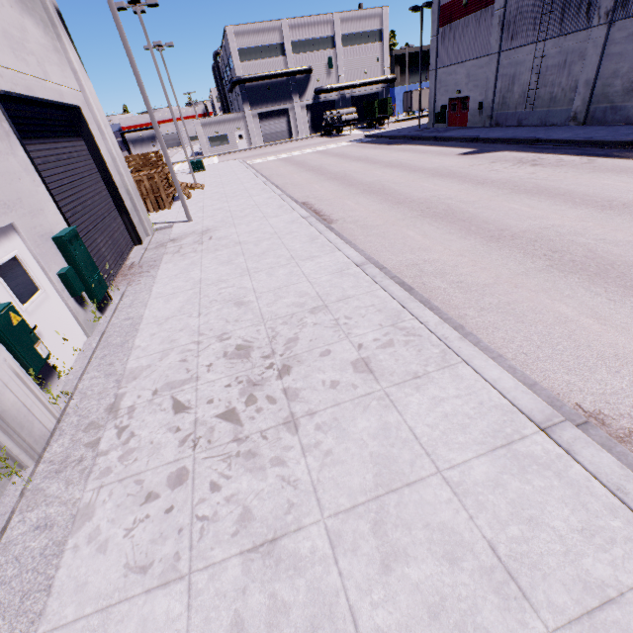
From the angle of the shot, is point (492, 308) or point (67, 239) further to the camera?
point (67, 239)

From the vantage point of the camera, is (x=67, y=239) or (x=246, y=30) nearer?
(x=67, y=239)

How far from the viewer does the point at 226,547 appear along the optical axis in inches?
115

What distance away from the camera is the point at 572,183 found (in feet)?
37.1

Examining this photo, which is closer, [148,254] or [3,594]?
[3,594]

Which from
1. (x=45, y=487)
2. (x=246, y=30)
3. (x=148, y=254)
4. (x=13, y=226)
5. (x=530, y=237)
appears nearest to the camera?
(x=45, y=487)

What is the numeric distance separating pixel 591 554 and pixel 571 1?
29.6m

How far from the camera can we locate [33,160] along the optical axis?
649cm

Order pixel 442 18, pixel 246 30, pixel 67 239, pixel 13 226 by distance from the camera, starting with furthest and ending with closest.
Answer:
pixel 246 30, pixel 442 18, pixel 67 239, pixel 13 226

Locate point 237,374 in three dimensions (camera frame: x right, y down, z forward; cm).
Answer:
(-123, 90, 494)

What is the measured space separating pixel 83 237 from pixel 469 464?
998 cm

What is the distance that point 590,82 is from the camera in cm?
1900

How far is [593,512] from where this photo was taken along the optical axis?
273 centimetres

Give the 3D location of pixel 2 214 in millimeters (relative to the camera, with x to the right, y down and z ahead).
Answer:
(-5182, -1689, 5223)

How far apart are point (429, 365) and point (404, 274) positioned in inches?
136

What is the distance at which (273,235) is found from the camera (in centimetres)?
1052

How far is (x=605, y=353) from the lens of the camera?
4.53 meters

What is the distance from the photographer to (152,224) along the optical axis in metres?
13.9

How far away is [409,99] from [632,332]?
57339mm

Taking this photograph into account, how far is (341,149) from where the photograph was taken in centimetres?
3103

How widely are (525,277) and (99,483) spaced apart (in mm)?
7922

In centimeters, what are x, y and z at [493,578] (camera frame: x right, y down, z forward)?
(138, 204, 247)

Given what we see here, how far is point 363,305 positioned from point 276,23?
58.0 meters
